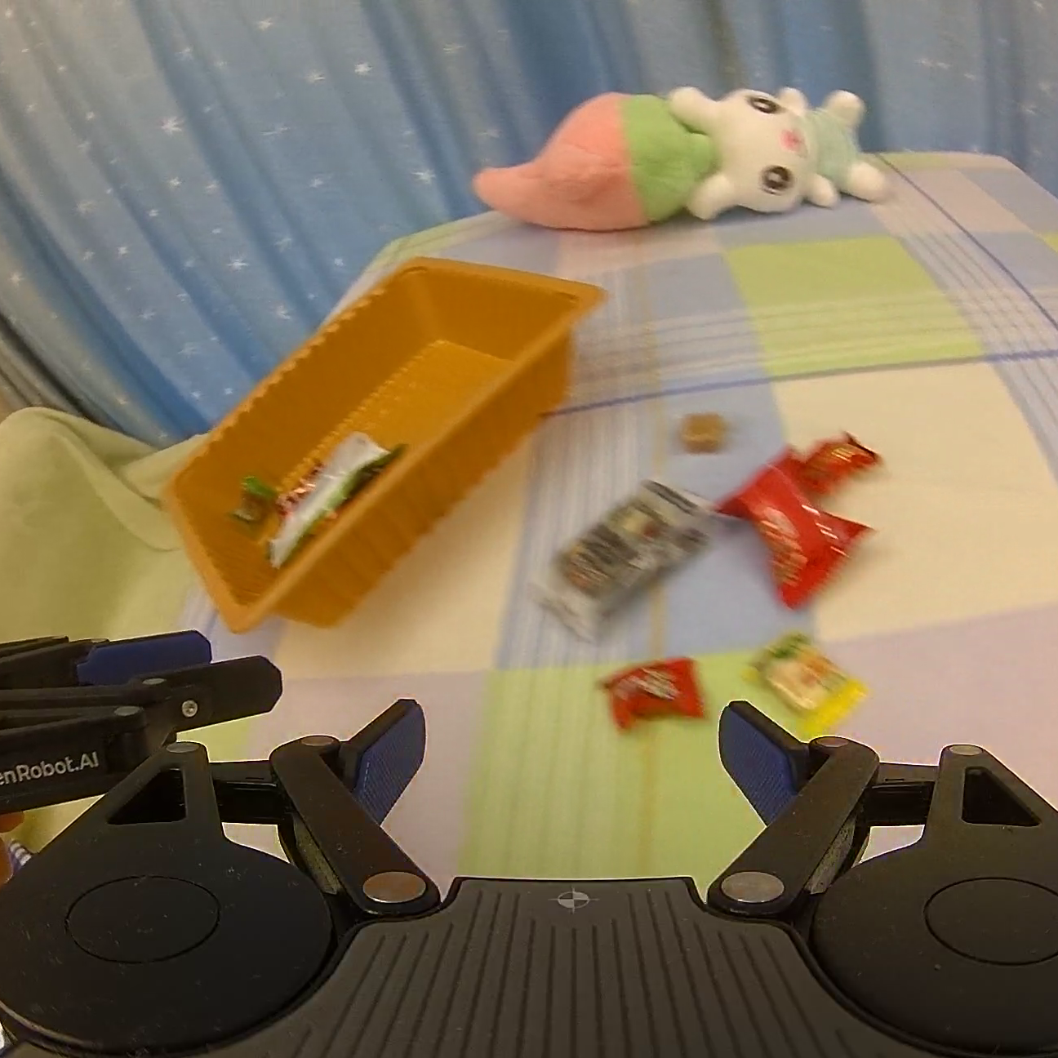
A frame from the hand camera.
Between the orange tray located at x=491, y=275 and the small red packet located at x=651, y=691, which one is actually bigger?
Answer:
orange tray
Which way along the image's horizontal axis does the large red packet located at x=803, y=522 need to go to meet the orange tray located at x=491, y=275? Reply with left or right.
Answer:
left
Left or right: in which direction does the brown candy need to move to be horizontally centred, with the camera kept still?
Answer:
left
